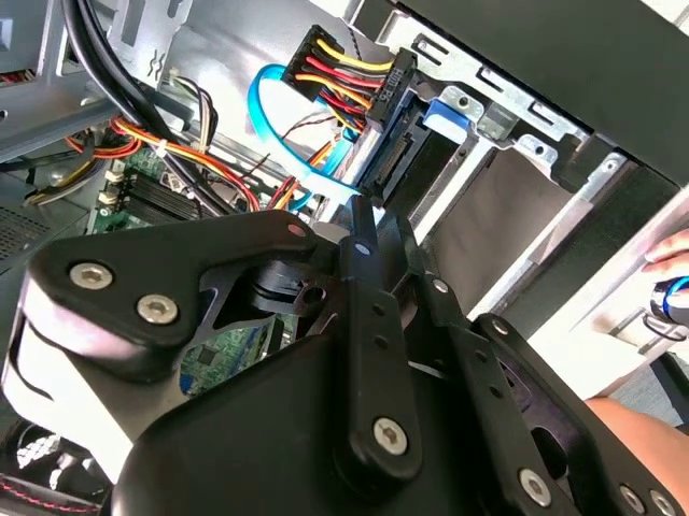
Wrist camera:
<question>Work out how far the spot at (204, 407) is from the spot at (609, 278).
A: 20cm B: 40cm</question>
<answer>B</answer>
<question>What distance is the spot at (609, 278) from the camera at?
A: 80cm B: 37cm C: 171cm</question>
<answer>B</answer>
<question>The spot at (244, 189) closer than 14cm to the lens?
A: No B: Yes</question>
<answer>A</answer>
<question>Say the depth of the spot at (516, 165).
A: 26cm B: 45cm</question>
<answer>A</answer>
